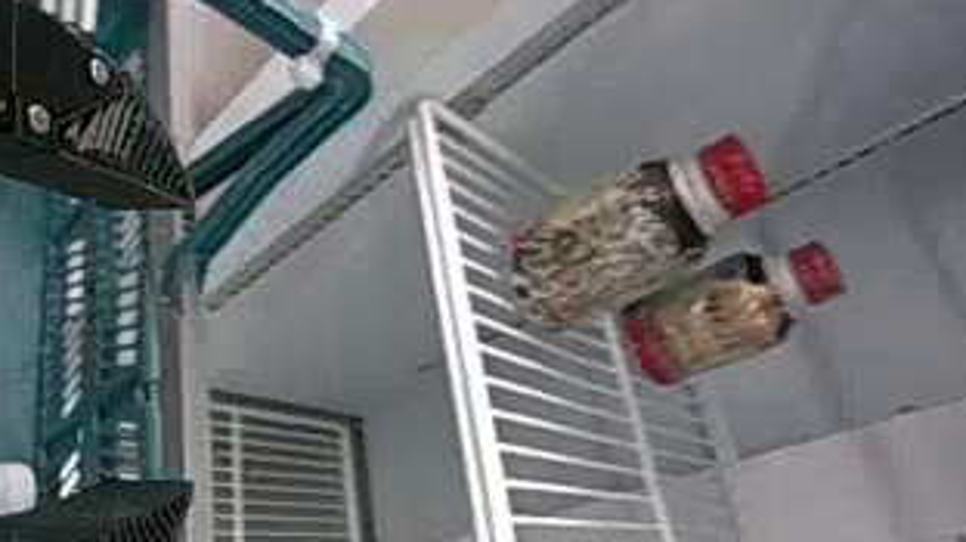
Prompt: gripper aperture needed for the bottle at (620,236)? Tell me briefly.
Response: To grasp the bottle at (620,236), the gripper must open about 5.7 centimeters.

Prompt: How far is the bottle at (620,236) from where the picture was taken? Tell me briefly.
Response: Measured from the camera, the bottle at (620,236) is 33.1 centimeters away.

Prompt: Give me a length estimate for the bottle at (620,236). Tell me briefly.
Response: At its longest, the bottle at (620,236) measures roughly 12.9 centimeters.

